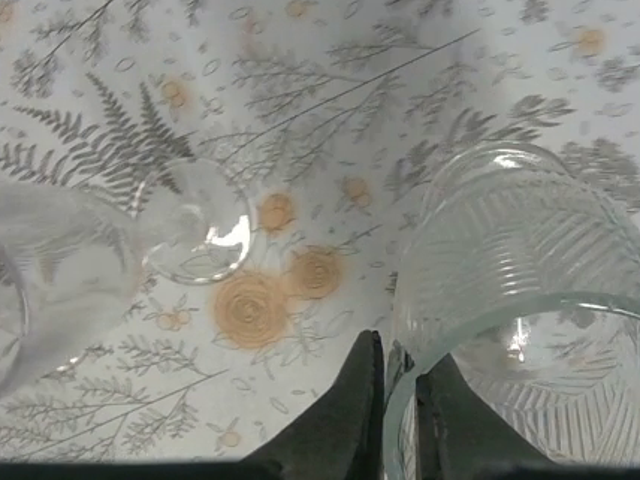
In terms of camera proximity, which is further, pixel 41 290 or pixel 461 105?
pixel 461 105

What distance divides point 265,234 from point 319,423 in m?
0.271

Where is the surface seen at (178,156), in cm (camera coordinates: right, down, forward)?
(-7.3, -4.4, 35.9)

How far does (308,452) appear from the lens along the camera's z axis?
8.0 cm

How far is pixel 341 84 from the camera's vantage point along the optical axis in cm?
34.4

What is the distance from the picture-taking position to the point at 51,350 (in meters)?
0.172

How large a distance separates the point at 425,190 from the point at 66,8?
0.683 feet

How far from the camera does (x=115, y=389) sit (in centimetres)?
37.9

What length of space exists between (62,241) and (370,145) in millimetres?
198

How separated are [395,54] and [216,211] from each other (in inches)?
4.99

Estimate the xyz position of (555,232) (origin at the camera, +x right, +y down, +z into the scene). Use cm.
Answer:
(5.0, -0.2, 13.1)

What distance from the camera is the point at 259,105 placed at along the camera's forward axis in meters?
0.351

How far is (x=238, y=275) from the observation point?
14.29 inches

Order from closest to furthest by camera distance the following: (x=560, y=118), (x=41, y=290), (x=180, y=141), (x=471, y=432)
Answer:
(x=471, y=432) → (x=41, y=290) → (x=560, y=118) → (x=180, y=141)

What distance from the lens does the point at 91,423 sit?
0.384 meters

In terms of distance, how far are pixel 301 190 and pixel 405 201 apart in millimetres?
56

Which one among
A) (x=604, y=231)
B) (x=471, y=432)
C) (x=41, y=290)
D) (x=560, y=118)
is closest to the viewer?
(x=471, y=432)

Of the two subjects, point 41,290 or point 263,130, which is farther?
point 263,130

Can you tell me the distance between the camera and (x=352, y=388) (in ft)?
0.348

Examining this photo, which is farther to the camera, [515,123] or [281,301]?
[281,301]

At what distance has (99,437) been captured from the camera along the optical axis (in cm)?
38.4

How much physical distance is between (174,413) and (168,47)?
7.89 inches

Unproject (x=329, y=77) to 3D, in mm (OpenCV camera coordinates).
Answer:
(6, -85, 344)
